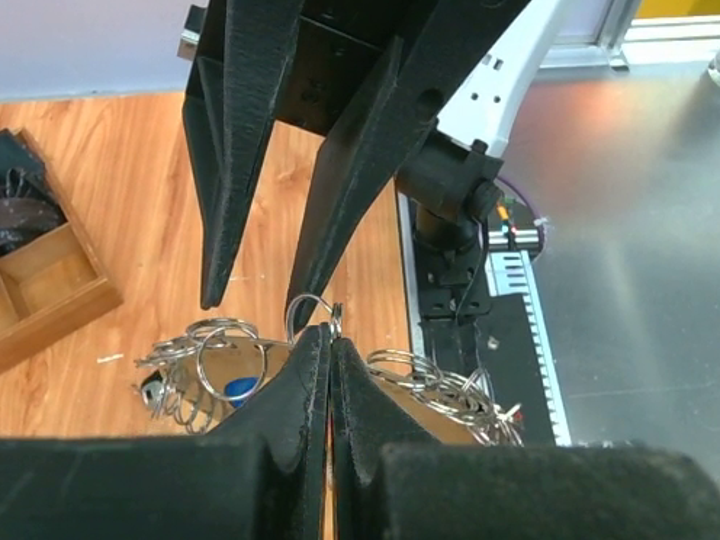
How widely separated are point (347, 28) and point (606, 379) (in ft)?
1.520

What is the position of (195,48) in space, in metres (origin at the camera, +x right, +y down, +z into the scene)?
(-0.054, -0.072, 0.182)

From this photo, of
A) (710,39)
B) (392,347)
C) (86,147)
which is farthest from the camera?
(710,39)

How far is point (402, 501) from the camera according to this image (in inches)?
1.31

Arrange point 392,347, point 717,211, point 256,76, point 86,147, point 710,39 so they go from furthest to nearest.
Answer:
point 710,39 > point 86,147 > point 717,211 > point 392,347 > point 256,76

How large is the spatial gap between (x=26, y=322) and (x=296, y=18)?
489 millimetres

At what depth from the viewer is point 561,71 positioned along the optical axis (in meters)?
0.744

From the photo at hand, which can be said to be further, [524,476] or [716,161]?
[716,161]

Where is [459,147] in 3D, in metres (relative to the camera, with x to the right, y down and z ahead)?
(0.082, -0.102, 0.477)

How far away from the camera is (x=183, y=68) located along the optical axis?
0.777 m

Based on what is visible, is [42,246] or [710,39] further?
[710,39]

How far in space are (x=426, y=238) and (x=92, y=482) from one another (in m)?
0.558

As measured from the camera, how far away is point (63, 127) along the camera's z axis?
708 millimetres

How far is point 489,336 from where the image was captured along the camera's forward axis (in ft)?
1.810

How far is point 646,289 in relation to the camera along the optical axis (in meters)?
0.578

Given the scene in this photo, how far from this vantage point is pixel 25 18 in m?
0.697

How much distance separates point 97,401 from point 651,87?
0.738m

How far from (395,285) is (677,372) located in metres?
0.273

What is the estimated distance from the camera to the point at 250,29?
0.139 meters

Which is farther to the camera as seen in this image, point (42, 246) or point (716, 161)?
point (716, 161)

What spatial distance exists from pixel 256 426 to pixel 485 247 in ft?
1.559

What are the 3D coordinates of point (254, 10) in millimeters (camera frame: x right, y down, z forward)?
(-26, -63, 137)

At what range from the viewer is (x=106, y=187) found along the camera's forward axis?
2.152 feet
